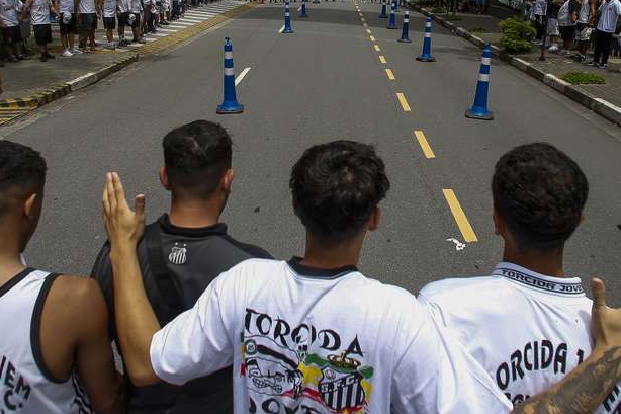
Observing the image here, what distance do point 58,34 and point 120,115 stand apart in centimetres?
1164

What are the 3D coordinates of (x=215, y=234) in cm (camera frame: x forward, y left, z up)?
(224, 32, -9)

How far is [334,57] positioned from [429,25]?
9.13 ft

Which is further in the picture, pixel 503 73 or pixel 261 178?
pixel 503 73

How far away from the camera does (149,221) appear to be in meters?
6.18

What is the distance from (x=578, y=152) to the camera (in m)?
8.86

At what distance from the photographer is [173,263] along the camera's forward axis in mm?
2163

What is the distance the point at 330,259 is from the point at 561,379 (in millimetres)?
710

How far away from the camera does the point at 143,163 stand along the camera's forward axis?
8109mm

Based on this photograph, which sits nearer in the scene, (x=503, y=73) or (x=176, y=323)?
(x=176, y=323)

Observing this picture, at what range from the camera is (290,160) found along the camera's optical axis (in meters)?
8.23

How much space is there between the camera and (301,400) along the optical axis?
5.84ft

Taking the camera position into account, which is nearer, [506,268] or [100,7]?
[506,268]

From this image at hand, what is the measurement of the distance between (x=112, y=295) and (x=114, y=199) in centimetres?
31

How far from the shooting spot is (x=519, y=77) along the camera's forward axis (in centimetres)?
1546

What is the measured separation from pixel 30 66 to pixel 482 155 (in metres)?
10.7

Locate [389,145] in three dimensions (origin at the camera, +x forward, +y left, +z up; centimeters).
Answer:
(901, -113, 88)

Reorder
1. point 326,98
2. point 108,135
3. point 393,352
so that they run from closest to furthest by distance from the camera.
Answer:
point 393,352 < point 108,135 < point 326,98

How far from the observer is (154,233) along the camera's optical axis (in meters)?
2.21

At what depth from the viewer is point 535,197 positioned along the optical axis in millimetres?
1838

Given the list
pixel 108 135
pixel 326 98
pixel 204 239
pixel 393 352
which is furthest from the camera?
pixel 326 98

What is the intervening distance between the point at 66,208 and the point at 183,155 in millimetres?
4810

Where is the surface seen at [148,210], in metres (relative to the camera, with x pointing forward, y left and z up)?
(6.50, 1.60, -0.03)
